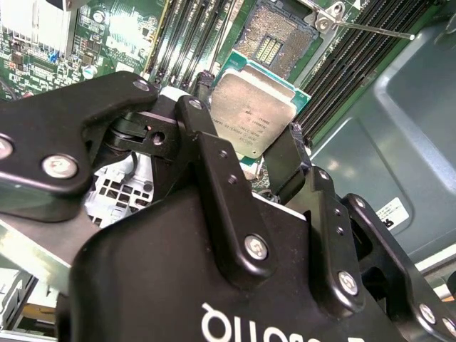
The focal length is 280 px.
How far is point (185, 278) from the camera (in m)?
0.060
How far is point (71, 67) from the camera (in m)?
0.227
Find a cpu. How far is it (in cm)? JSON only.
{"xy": [254, 117], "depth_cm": 14.7}
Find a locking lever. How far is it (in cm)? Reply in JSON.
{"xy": [370, 29], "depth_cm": 16.3}
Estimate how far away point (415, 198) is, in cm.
16.5
